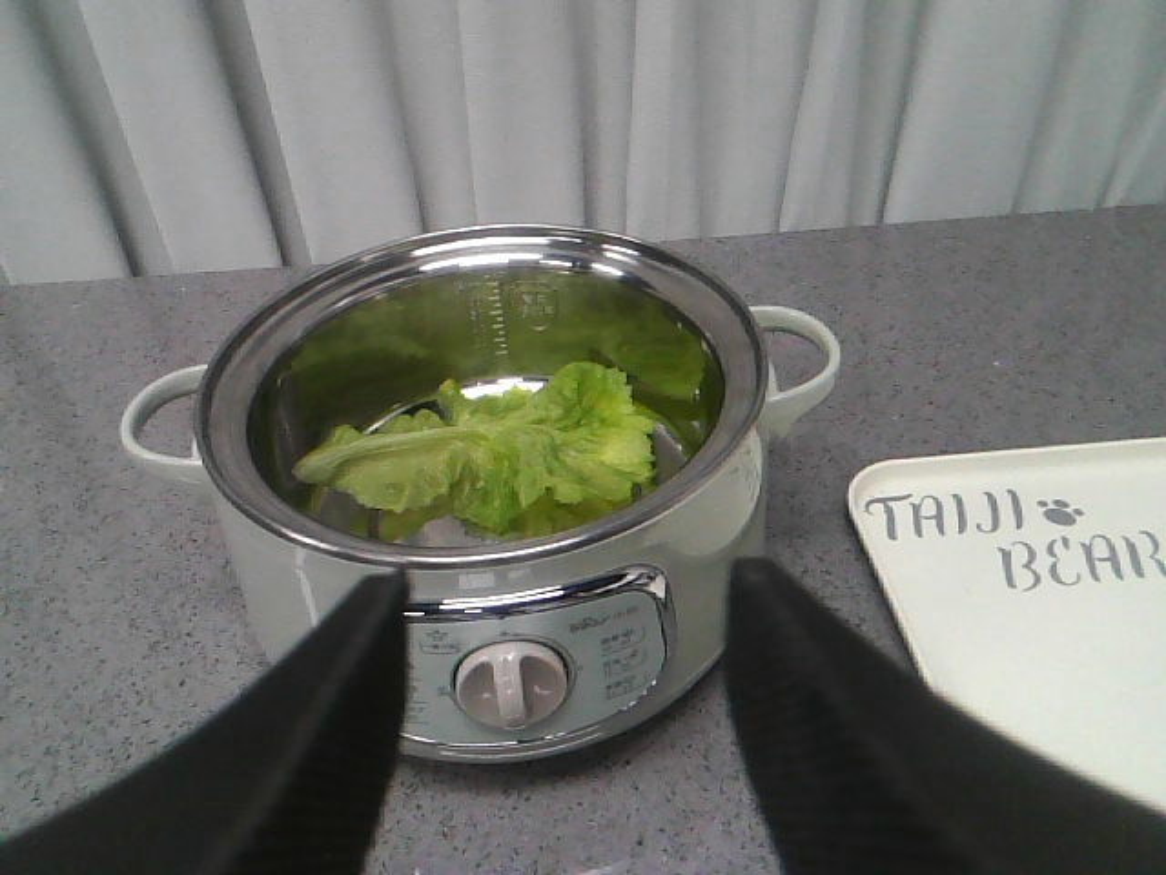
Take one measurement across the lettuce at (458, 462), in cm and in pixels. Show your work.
True span: about 15.5 cm
Endpoints: (320, 484), (649, 434)
Span in pixels = sqrt((649 - 320)^2 + (484 - 434)^2) = 333 px
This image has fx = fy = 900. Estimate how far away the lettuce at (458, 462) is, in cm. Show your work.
Depth = focal length * true span / span in pixels = 900 * 15.5 / 333 = 41.9 cm
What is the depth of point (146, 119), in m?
0.661
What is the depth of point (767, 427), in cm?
36.1
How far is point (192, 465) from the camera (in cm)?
35.4
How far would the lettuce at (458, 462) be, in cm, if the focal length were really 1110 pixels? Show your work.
Depth = focal length * true span / span in pixels = 1110 * 15.5 / 333 = 51.7 cm
